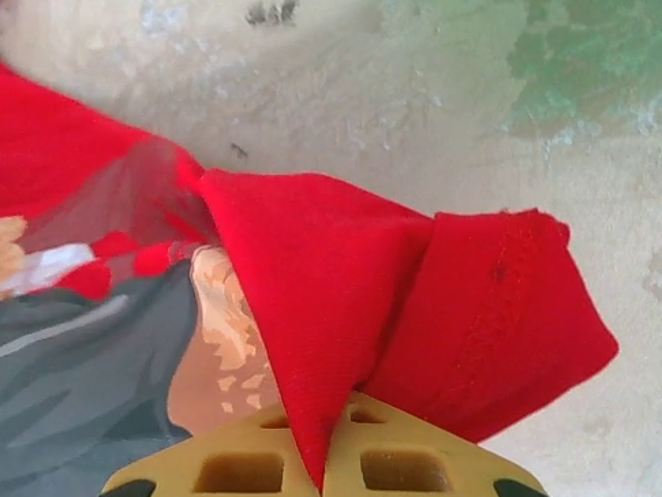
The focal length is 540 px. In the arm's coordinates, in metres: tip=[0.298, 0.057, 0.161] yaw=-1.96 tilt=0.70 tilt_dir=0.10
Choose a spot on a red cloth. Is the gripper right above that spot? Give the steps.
Red cloth: at (463, 320)
Where the gripper would land: (454, 347)
Gap right in the image ≈ 0.021 m
Gap up in the image ≈ 0.016 m
Image right, in the arm's axes = (cos(yaw), sin(yaw)) = (cos(-1.96), sin(-1.96)) = (-0.379, -0.925)
Image up, in the arm's axes = (-sin(yaw), cos(yaw)) = (0.925, -0.379)
Move = gap right · image right + gap up · image up = 0.021 · (-0.379, -0.925) + 0.016 · (0.925, -0.379) = (0.007, -0.025) m
Goal = tip + move = (0.298, 0.057) + (0.007, -0.025) = (0.305, 0.032) m
Length of the move = √(0.007² + (-0.025)²) = 0.026 m
Lined up (within 0.02 m)? 0.026 ≥ 0.02, so no
